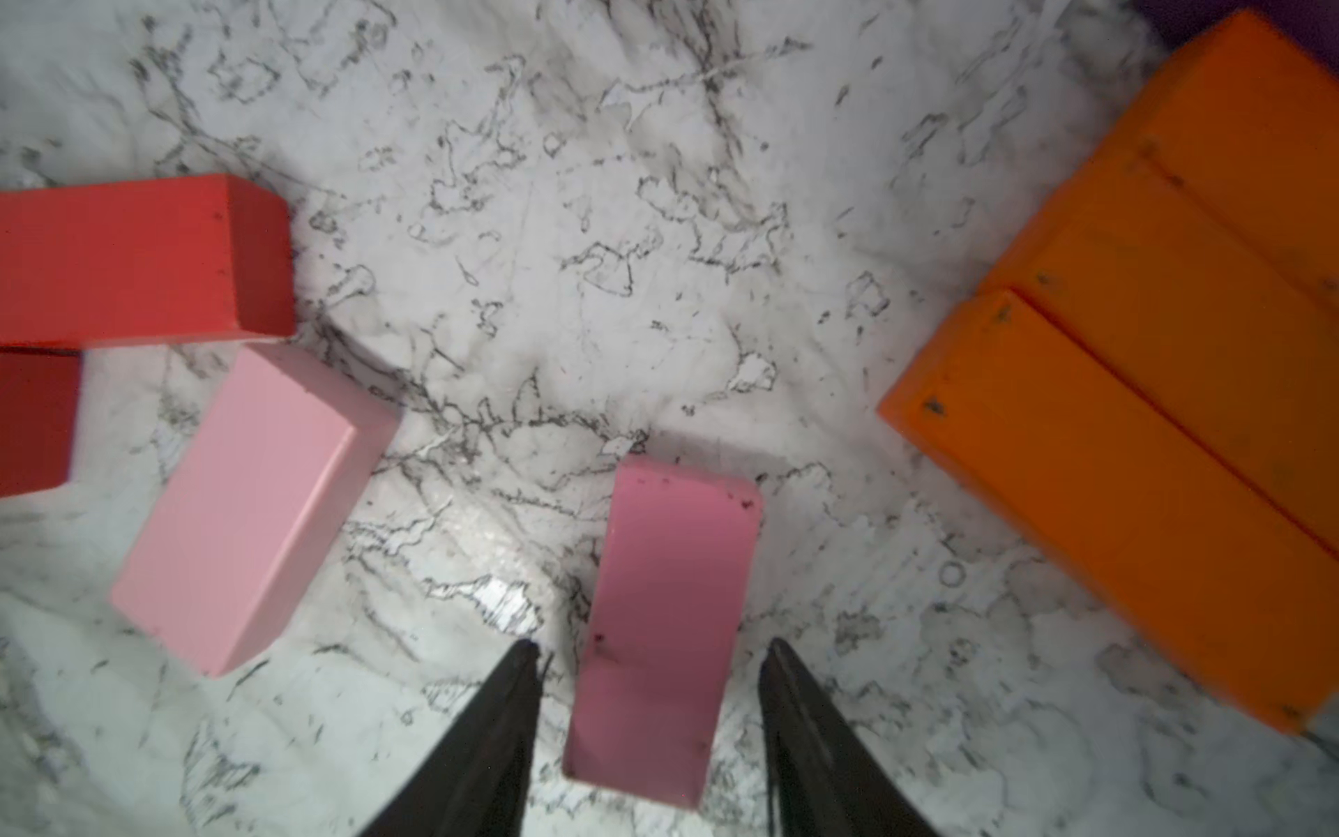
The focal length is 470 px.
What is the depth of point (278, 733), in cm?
11.3
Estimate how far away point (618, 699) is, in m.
0.091
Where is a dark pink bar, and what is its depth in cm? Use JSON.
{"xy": [673, 580], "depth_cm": 8.9}
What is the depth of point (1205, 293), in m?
0.083
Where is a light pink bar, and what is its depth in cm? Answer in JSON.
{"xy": [253, 506], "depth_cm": 9.5}
